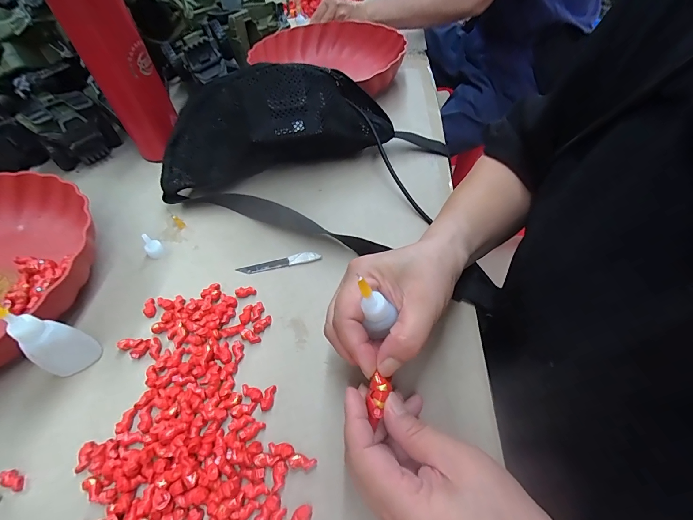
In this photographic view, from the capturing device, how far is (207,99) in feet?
1.152

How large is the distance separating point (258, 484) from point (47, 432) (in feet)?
0.552

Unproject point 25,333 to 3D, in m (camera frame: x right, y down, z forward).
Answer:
(-0.222, 0.051, 0.236)

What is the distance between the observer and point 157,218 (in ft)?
1.234

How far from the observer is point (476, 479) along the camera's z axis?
176 mm

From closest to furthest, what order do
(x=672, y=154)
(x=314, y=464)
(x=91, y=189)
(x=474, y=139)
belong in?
(x=672, y=154)
(x=314, y=464)
(x=91, y=189)
(x=474, y=139)

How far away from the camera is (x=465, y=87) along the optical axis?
914mm

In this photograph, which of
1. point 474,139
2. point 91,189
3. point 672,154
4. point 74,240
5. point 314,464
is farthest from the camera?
point 474,139

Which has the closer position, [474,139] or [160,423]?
[160,423]

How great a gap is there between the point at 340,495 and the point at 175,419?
0.128 m

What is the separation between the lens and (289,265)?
1.101ft

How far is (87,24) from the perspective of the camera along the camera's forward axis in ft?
1.151

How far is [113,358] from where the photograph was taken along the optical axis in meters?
0.283

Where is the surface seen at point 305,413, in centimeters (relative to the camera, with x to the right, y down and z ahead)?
(-3.0, 11.3, 25.1)

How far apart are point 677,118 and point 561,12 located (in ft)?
2.461

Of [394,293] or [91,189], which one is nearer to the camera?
[394,293]

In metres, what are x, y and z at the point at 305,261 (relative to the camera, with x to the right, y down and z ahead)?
(-0.040, 0.002, 0.336)

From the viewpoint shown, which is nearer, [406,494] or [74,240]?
[406,494]

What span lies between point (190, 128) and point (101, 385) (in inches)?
10.04

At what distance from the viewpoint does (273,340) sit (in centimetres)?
28.9

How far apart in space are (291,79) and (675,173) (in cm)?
32.0

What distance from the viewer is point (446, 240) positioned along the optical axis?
0.258m

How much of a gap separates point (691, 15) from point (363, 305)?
226 mm
